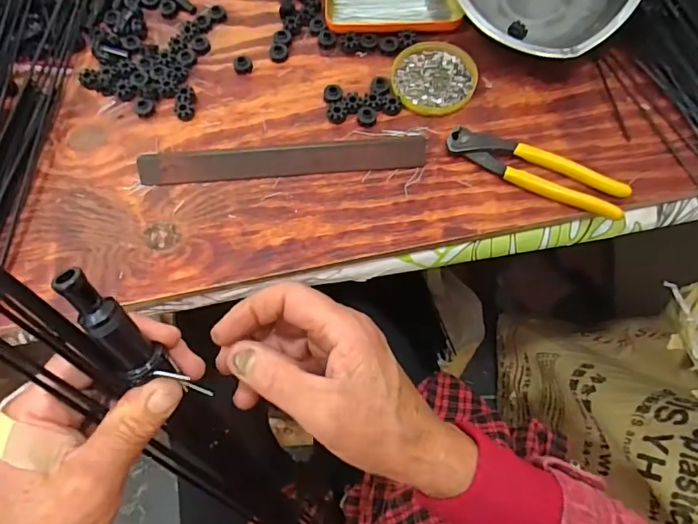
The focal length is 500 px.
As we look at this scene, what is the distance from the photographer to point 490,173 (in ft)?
1.526

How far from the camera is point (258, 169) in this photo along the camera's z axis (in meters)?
0.471

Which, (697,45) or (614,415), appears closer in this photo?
(697,45)

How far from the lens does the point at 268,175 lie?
47.2 cm

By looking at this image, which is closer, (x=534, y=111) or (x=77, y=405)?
(x=77, y=405)

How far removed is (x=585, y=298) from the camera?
3.749ft

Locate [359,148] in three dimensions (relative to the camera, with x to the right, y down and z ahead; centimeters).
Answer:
(0.9, -10.7, 47.2)

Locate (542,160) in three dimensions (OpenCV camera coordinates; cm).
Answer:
(17.7, -9.3, 45.6)

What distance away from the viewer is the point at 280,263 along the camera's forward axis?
1.450 feet

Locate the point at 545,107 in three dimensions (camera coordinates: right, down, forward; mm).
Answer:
(195, -154, 497)

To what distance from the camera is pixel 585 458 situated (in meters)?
0.784

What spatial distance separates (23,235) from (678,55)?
2.153 ft

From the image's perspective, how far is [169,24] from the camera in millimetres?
552

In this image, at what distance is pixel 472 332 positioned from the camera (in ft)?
3.828

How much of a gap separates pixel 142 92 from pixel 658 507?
2.549 ft

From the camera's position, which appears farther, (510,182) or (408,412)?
(510,182)

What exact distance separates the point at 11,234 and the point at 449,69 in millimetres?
448

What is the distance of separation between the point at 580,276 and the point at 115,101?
0.984 meters

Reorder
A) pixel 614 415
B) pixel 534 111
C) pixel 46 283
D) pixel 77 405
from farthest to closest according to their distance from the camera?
1. pixel 614 415
2. pixel 534 111
3. pixel 46 283
4. pixel 77 405

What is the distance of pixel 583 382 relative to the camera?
2.596ft

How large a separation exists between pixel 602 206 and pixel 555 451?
237mm

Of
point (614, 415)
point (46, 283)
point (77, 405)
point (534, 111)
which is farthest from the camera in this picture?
point (614, 415)

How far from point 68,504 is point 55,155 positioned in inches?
15.11
